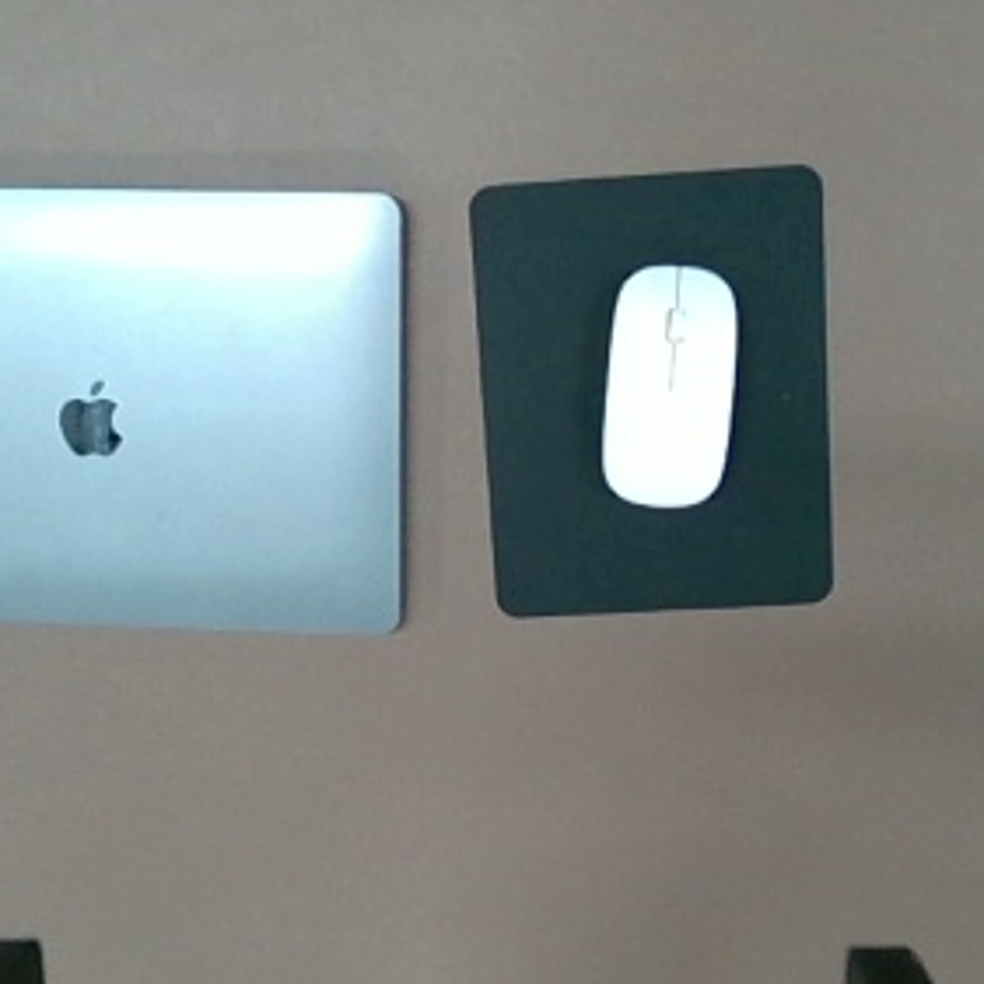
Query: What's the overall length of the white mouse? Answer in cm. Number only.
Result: 11.2
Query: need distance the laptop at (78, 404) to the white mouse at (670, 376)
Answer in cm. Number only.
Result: 28.3
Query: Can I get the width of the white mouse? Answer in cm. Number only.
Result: 5.8
